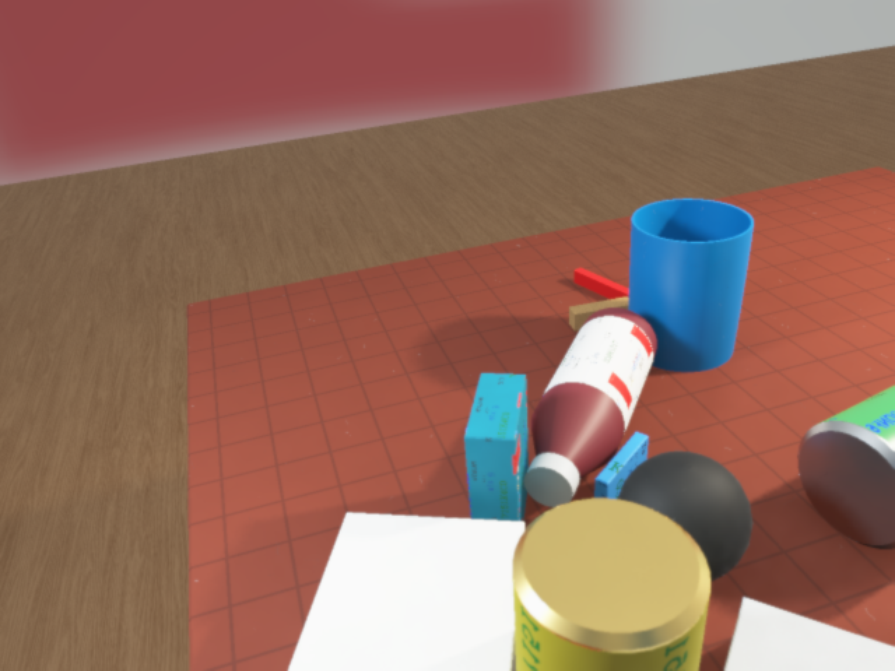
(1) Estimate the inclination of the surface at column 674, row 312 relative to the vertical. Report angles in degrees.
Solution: 1°.
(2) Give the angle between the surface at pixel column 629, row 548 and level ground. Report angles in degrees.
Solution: 0°.
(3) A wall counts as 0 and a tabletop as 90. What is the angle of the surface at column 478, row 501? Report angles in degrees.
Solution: 0°.
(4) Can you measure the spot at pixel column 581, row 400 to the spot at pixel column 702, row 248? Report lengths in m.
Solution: 0.15 meters.
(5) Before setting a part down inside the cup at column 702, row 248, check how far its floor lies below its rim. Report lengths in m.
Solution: 0.10 meters.
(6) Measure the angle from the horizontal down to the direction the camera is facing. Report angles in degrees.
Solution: 30°.
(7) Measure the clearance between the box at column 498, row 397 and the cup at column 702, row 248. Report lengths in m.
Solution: 0.16 meters.
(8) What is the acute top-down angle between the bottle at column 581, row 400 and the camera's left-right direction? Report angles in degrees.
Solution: 66°.
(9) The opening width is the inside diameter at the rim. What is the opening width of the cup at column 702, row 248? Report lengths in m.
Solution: 0.08 meters.
